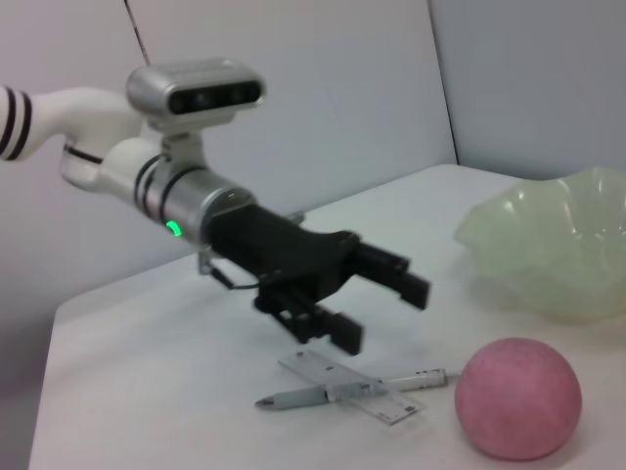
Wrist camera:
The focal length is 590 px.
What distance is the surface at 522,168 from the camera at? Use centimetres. 80.2 centimetres.
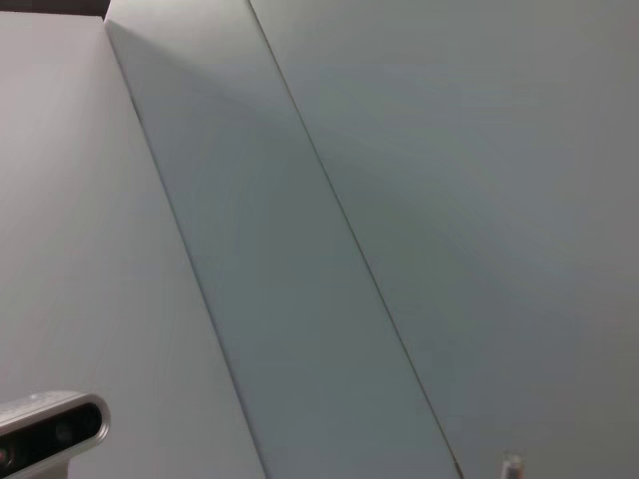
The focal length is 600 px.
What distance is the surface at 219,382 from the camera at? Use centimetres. 93.3 centimetres.
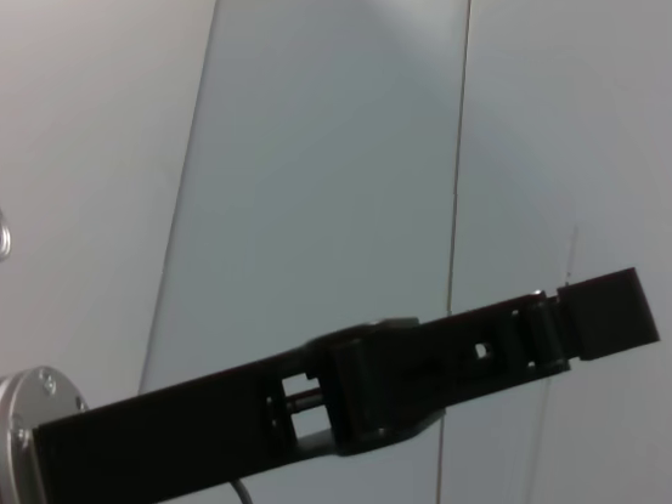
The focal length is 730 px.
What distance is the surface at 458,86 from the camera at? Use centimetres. 67.2 centimetres.
